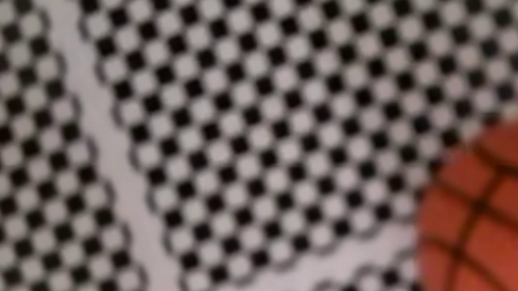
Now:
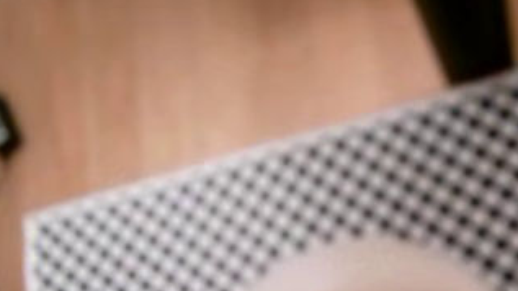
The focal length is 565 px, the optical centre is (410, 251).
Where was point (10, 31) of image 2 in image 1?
out of view
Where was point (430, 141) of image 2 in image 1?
out of view
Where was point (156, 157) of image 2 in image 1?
out of view
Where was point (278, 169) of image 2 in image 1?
out of view
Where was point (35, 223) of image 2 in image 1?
out of view
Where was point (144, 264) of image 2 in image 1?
out of view
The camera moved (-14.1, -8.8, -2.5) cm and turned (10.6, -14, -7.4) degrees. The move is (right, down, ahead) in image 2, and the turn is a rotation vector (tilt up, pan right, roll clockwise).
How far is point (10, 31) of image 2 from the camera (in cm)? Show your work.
Match in image 1: out of view, so can't triangulate
Depth by eye ≈ 105.7 cm
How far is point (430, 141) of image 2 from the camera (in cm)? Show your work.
Match in image 1: out of view, so can't triangulate
Depth by eye ≈ 25.3 cm
